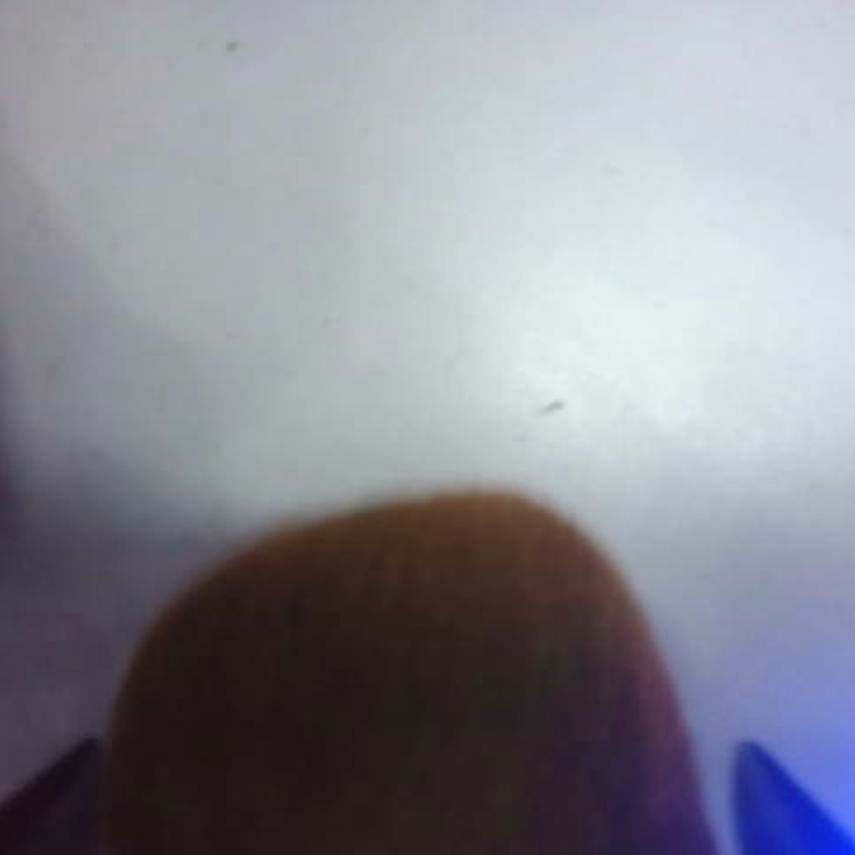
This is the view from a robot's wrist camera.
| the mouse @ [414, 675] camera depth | 10.6 cm. |
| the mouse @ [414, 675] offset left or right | 0.2 cm left. |
